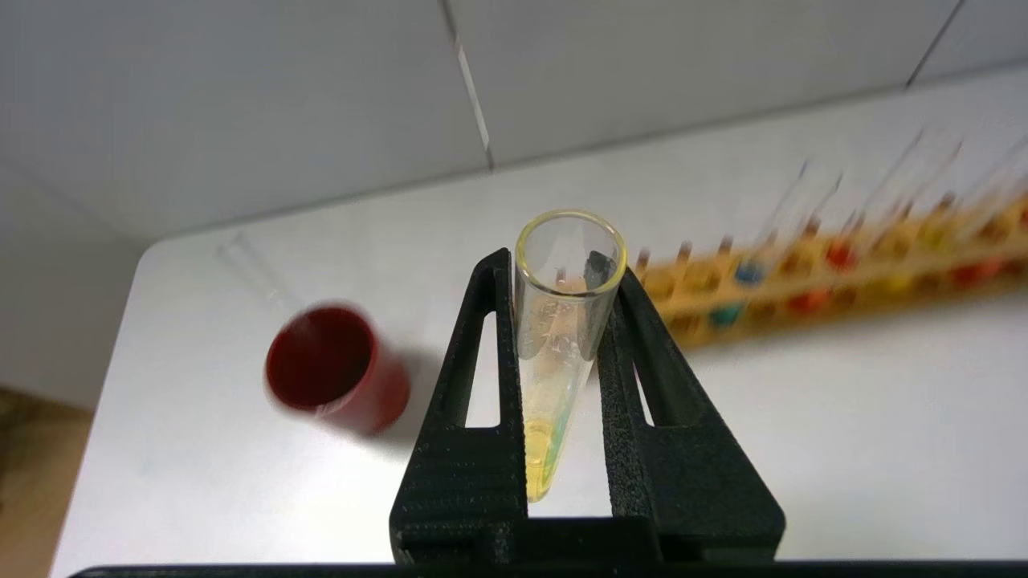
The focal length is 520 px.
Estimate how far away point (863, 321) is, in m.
0.398
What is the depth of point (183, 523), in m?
0.410
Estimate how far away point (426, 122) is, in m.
0.468
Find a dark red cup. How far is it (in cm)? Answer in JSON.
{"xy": [337, 378], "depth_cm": 42.7}
